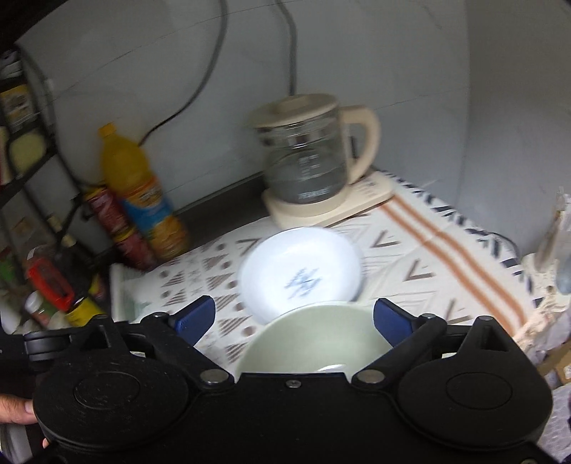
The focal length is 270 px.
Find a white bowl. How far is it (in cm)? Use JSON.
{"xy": [302, 266], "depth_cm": 39.6}
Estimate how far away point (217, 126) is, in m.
0.47
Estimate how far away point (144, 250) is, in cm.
46.7
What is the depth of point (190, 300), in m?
0.40
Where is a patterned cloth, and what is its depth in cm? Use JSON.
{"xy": [427, 258], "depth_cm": 35.6}
